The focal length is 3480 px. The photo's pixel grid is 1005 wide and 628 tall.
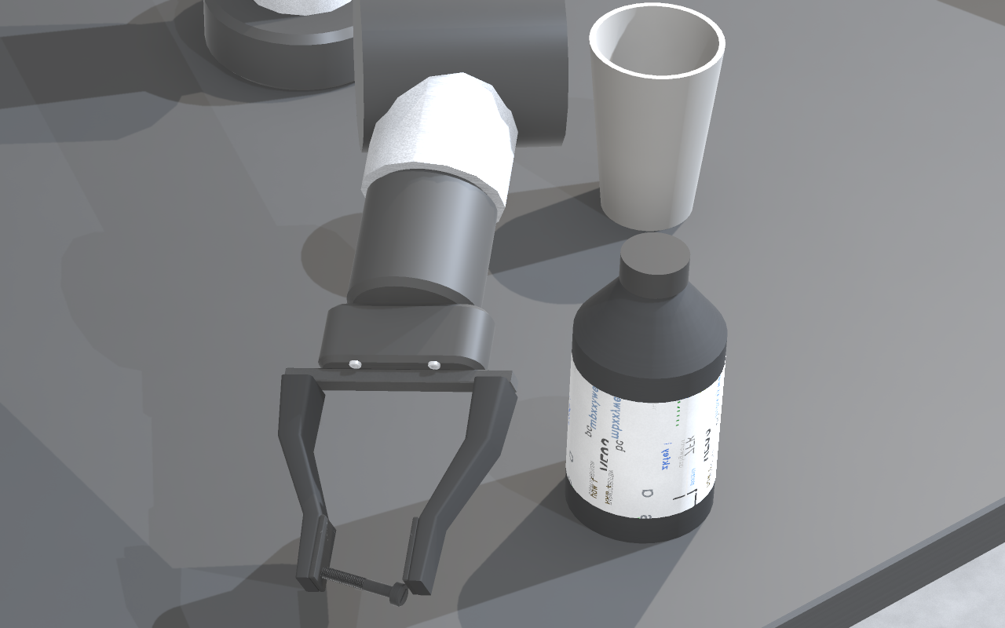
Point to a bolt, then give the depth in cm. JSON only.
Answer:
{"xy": [391, 592], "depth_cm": 136.9}

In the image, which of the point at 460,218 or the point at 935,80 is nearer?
the point at 460,218

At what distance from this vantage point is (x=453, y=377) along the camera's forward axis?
1408mm

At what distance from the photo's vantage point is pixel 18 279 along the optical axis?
5.531 feet

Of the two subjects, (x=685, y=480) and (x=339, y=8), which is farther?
(x=339, y=8)

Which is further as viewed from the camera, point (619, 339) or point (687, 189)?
point (687, 189)

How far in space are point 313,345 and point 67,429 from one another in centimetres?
12.8

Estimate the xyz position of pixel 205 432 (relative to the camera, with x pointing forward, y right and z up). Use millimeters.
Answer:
(1601, -137, -55)

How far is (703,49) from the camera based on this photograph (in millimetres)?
1708

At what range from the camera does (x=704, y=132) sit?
1704mm

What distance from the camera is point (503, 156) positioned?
1.452m

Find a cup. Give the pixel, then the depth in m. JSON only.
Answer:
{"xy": [652, 109], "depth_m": 1.674}

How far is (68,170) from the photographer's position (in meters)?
1.757

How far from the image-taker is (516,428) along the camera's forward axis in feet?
5.279

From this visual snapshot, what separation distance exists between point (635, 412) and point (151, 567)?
0.224 metres

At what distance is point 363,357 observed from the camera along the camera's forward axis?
1416mm

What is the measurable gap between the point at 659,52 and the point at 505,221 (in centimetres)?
11.4

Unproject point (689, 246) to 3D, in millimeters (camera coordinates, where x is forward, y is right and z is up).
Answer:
(1721, 93, 34)

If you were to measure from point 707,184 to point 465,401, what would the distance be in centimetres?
21.2
